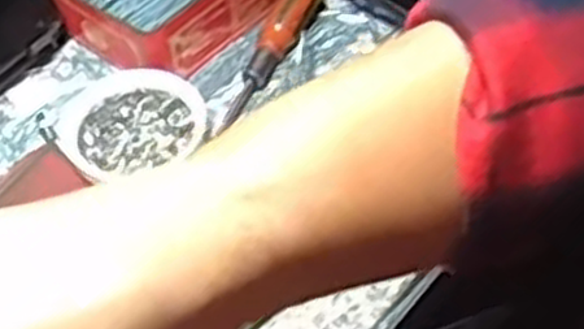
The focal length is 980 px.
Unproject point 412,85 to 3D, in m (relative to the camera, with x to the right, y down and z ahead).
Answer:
(0.031, -0.020, 0.251)

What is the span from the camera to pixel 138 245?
0.725 ft

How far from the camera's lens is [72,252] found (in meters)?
0.220

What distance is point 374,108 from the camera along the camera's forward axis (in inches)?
9.74

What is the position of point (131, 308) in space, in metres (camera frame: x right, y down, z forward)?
(-0.034, 0.031, 0.212)

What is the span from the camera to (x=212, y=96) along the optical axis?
1.866ft

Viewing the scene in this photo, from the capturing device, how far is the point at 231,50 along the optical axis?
58.8 centimetres

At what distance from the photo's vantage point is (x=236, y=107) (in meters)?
0.564

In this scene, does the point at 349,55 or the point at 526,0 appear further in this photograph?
the point at 349,55

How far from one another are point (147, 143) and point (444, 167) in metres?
0.310

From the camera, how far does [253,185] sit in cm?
23.1

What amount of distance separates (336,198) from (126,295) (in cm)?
5.5

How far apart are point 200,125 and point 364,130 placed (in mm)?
294

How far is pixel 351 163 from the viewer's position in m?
0.238

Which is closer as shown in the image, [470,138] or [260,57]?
[470,138]

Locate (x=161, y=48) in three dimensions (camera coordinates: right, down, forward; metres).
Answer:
(-0.071, -0.064, 0.543)

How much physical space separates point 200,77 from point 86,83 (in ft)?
0.215

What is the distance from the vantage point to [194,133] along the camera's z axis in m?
0.528

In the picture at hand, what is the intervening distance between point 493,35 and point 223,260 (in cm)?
9.0
